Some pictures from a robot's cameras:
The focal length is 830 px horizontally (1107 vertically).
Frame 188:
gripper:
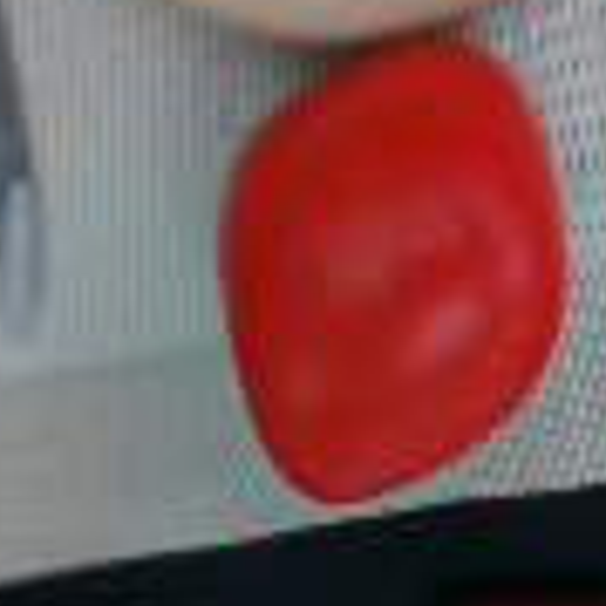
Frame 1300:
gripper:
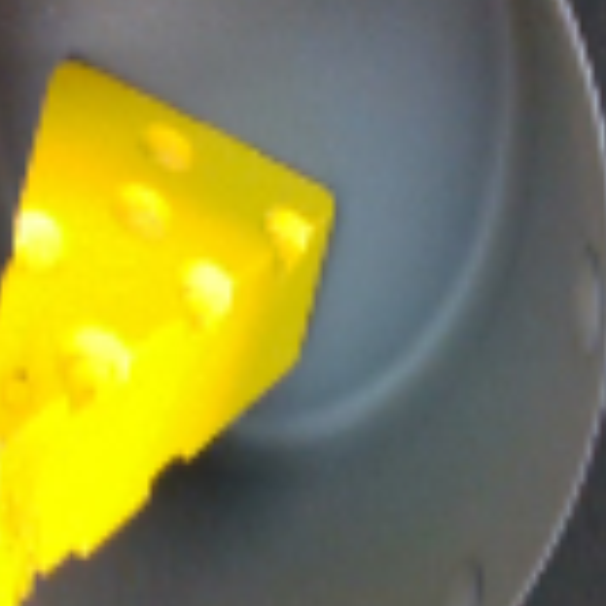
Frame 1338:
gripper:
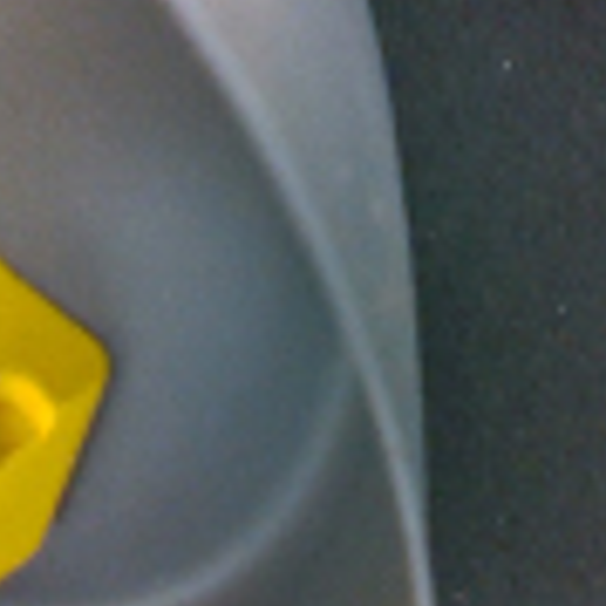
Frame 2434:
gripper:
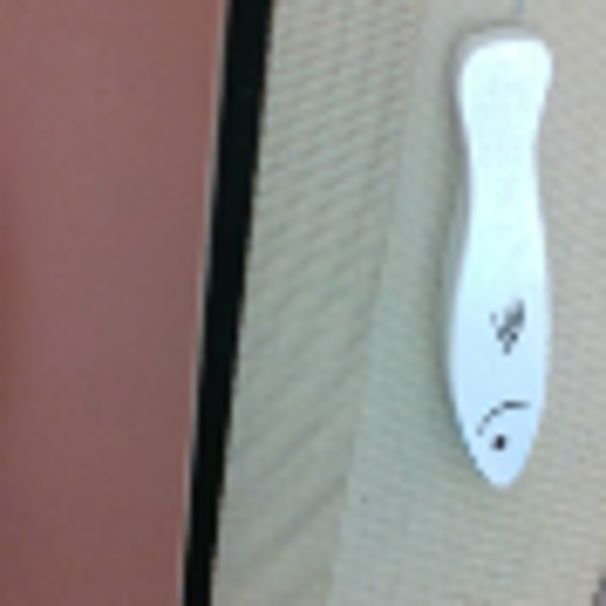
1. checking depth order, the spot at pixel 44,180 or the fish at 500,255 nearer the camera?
the spot at pixel 44,180
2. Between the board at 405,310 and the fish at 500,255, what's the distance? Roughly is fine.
roughly 3 centimetres
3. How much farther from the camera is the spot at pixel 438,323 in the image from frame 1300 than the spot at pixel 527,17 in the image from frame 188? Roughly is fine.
3 centimetres
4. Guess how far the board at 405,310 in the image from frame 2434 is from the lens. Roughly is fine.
roughly 28 centimetres
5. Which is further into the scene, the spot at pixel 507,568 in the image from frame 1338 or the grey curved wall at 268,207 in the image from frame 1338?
the spot at pixel 507,568 in the image from frame 1338
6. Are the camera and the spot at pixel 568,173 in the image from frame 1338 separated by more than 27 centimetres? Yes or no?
no
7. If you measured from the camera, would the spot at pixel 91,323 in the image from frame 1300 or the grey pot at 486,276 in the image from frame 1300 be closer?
the spot at pixel 91,323 in the image from frame 1300
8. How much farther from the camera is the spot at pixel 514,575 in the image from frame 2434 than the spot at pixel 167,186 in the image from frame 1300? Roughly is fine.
15 centimetres
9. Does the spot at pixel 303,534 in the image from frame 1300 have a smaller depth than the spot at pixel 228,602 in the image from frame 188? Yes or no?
yes
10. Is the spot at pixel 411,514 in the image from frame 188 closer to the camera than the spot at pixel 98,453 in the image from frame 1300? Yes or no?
no
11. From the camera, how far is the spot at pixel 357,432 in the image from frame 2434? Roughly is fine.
roughly 29 centimetres
